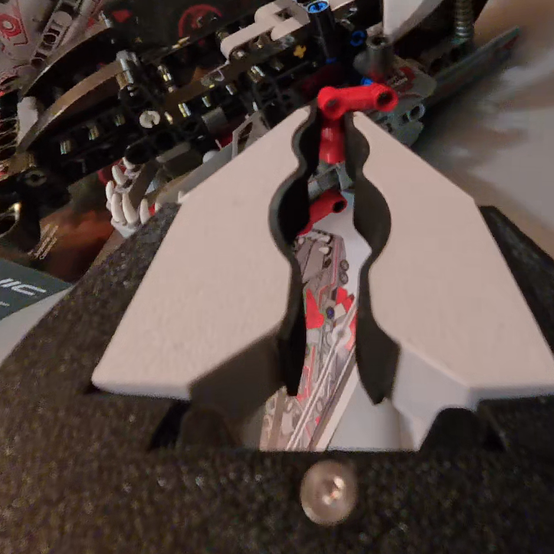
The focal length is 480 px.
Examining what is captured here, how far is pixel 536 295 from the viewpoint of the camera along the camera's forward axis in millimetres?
76

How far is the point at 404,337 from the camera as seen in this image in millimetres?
72

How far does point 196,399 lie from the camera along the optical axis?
0.231 ft

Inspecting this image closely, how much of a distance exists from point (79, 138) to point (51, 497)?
102 mm

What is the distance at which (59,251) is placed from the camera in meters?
0.27

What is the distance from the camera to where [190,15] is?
0.26m

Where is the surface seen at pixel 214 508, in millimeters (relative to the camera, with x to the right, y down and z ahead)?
(-6, 22, 57)

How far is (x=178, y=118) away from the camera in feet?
0.44

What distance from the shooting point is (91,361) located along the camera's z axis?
0.07 metres

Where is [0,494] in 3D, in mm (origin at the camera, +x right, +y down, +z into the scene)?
(-30, 22, 64)

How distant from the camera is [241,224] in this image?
93 mm

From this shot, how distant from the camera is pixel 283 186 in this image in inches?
3.95

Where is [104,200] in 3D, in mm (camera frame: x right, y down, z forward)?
(-94, -45, 273)
